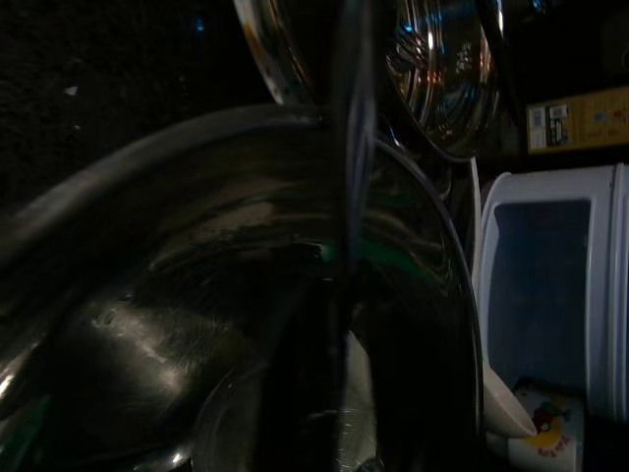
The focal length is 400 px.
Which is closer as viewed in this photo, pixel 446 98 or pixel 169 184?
pixel 169 184

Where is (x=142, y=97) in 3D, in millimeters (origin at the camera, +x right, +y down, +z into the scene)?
(-55, -41, 127)

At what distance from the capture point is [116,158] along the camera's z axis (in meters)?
0.06

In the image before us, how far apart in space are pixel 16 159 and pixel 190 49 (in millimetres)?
67

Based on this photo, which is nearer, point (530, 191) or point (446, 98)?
point (446, 98)

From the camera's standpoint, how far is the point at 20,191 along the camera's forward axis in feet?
0.34

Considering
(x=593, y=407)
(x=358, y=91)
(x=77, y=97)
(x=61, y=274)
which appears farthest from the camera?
(x=593, y=407)

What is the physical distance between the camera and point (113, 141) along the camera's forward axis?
0.395 ft

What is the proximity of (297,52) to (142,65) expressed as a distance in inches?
2.30

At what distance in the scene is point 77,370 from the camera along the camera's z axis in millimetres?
65

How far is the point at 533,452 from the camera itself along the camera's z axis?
0.40m

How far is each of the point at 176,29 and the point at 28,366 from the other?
0.12m

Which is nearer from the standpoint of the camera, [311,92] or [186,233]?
[186,233]

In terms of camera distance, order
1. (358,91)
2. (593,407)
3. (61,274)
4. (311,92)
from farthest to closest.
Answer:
(593,407) > (311,92) > (358,91) > (61,274)

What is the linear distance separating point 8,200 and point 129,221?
0.06 m

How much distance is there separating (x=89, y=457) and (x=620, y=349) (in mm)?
366

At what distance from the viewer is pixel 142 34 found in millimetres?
128

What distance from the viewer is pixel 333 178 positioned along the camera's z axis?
0.279ft

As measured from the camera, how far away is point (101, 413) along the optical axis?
0.07m

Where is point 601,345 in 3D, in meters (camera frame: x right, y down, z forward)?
(0.225, 0.093, 0.309)

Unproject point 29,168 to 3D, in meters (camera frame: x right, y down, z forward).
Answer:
(-0.075, -0.015, 0.104)

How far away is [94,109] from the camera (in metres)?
0.12
